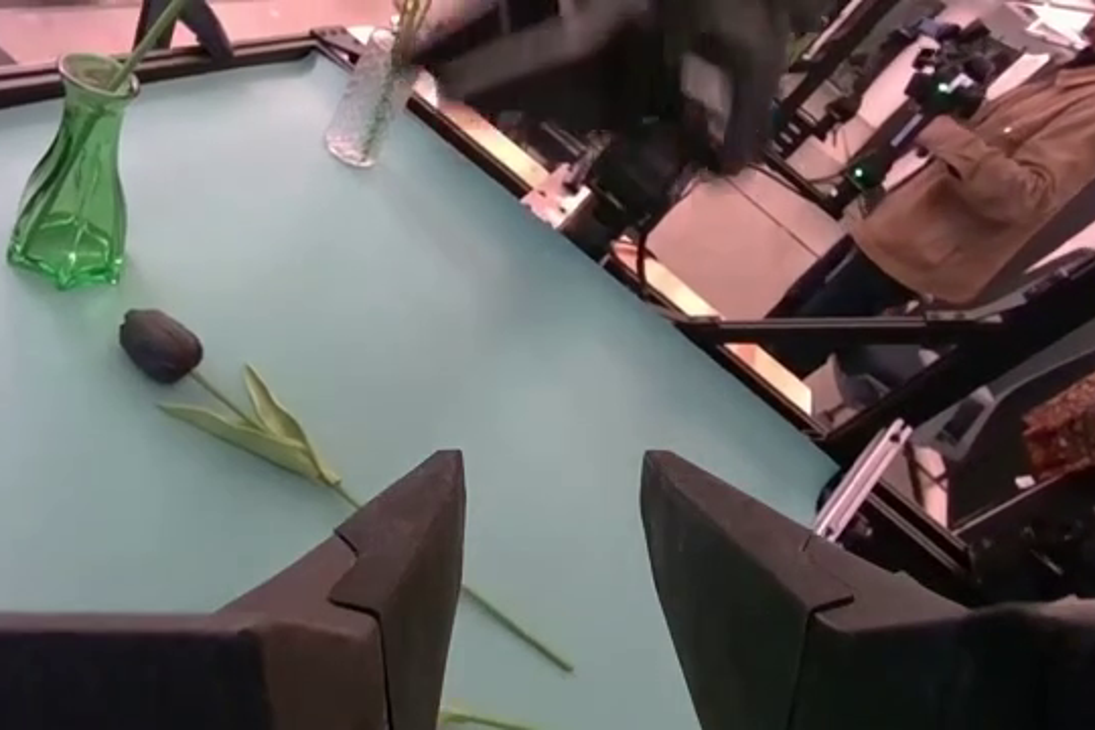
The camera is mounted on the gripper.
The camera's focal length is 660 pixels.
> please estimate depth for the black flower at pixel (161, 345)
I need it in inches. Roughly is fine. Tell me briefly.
In this image, the depth of the black flower at pixel (161, 345) is roughly 14in.
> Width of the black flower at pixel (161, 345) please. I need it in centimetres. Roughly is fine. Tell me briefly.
Width-wise, the black flower at pixel (161, 345) comes in at 4cm.
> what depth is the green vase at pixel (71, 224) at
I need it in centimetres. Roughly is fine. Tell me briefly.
The distance between the lens and the green vase at pixel (71, 224) is 37cm.
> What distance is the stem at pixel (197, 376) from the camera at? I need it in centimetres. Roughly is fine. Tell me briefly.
The camera sees the stem at pixel (197, 376) at a depth of 39cm.
